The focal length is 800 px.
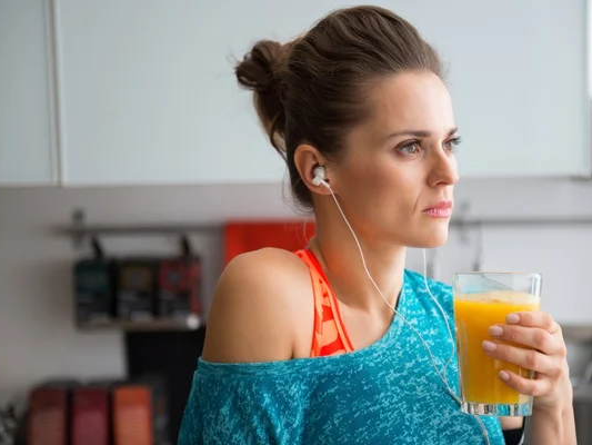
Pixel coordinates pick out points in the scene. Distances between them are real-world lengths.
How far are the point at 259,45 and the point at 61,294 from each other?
1532mm

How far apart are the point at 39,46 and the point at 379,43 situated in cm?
131

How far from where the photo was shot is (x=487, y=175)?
2026mm

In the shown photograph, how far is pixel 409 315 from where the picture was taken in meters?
1.05

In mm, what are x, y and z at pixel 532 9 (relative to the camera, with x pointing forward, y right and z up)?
(2003, 597, 537)

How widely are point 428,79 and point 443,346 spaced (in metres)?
0.35

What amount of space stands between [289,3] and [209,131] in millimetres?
385

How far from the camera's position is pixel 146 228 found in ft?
7.99

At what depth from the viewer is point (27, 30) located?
2.06 m

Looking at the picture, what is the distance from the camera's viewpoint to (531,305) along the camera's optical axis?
0.90 metres

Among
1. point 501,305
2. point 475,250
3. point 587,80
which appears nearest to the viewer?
point 501,305

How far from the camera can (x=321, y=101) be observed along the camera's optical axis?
1027 millimetres

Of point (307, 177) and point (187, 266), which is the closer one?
point (307, 177)

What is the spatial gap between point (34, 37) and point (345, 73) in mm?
1311

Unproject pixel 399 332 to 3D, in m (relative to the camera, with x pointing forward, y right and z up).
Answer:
(1.02, 0.13, -0.14)

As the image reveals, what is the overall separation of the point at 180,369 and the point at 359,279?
1.48 m

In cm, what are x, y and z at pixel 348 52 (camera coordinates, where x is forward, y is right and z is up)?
(101, 7, 22)

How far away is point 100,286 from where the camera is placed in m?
2.35

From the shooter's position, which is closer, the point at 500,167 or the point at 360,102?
the point at 360,102

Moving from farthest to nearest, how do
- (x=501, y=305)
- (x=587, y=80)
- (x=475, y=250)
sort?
(x=475, y=250)
(x=587, y=80)
(x=501, y=305)

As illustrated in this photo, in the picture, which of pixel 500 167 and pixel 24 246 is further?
pixel 24 246

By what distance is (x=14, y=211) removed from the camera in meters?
2.48

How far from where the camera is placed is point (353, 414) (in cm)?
94
